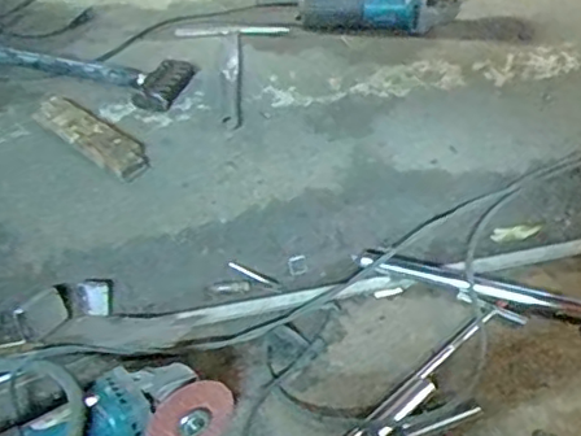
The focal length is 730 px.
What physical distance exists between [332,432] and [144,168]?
1.309 ft

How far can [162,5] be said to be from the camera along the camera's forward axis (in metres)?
1.23

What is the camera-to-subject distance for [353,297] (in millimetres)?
779

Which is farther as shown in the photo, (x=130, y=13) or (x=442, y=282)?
(x=130, y=13)

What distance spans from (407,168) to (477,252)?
0.14 meters

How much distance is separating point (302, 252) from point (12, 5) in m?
0.78

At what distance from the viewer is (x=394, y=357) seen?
724mm

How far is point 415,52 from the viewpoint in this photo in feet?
3.48

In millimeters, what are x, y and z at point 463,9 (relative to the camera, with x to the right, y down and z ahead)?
(274, -329, 1143)

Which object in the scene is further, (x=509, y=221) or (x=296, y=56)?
(x=296, y=56)

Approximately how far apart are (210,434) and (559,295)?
39.4 cm

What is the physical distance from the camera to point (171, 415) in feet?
2.03

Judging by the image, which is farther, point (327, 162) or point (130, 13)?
point (130, 13)

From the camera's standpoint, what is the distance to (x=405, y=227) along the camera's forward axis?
0.84m

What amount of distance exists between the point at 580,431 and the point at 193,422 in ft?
1.13

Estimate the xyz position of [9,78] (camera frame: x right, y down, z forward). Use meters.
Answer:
(-0.387, -0.192, 1.020)

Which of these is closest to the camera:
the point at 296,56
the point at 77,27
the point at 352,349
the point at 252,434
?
the point at 252,434

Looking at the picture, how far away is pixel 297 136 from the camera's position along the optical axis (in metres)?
0.93

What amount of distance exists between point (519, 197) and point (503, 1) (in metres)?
0.48

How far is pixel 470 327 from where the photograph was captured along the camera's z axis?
73.4 centimetres

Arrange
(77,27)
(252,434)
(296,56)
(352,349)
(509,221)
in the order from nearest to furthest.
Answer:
(252,434)
(352,349)
(509,221)
(296,56)
(77,27)

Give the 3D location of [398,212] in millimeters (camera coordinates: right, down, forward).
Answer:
(126, -7, 843)

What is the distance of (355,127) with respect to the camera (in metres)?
0.93
